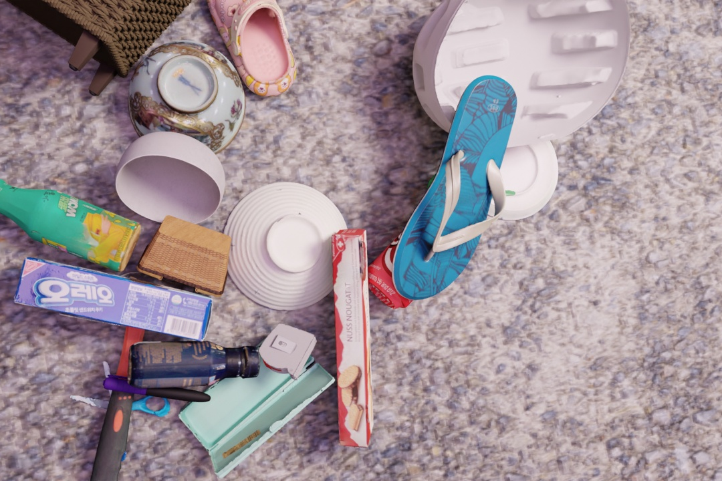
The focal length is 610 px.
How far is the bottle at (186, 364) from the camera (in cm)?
75.7
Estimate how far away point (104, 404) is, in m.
0.783
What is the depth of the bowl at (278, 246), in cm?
81.1
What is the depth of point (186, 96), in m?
0.739
